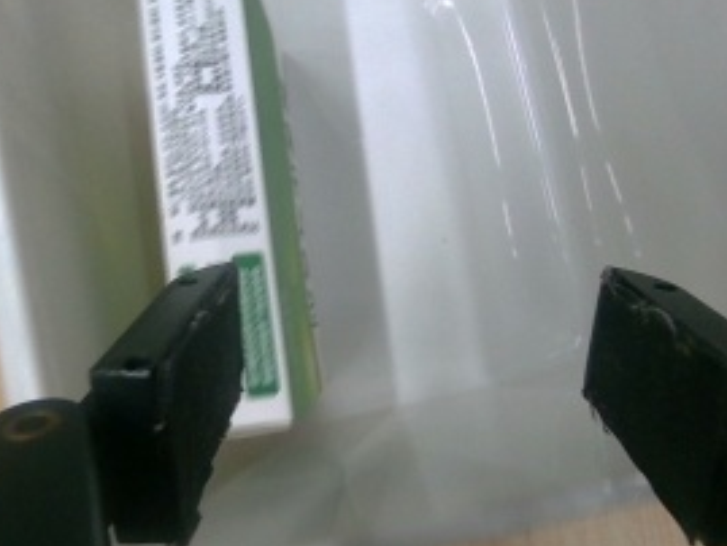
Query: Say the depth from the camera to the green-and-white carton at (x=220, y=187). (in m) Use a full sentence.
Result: Relative to the camera, the green-and-white carton at (x=220, y=187) sits at a depth of 0.149 meters.
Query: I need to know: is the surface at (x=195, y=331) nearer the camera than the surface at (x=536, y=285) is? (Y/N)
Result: Y
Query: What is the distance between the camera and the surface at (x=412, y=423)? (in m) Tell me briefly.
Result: The surface at (x=412, y=423) is at a depth of 0.242 meters.
